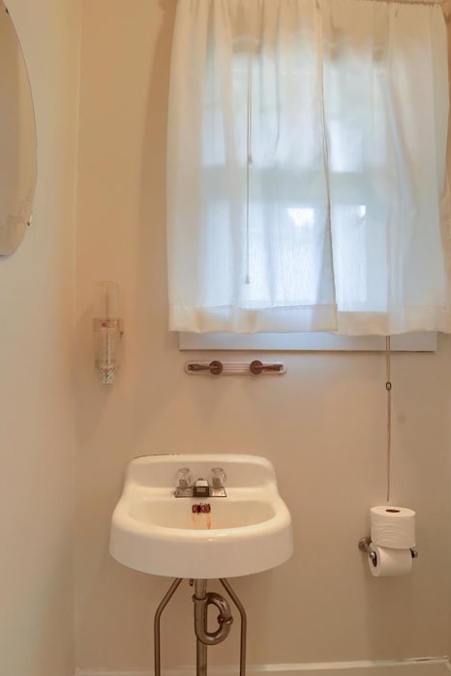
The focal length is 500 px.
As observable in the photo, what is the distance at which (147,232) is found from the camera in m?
1.65

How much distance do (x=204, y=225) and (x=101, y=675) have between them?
1.46 m

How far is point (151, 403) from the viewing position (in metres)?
1.62

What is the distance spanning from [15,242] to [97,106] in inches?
30.7

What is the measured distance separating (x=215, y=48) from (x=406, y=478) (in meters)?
1.49

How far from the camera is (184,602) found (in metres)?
1.61

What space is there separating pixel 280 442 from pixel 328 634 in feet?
2.14

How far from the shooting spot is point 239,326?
1.51 m

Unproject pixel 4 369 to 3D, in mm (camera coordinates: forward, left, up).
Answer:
(1049, 458, -67)

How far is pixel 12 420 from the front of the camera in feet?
3.57

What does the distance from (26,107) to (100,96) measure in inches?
22.7

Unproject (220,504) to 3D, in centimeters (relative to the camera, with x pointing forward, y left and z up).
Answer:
(147, 1, -49)

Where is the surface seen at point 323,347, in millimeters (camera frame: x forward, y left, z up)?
(1634, -324, -32)

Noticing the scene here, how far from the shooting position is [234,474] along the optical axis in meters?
1.55

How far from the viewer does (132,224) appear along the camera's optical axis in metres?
1.65

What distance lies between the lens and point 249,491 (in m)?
1.52

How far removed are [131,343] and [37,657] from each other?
2.87 ft

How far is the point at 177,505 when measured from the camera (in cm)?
147
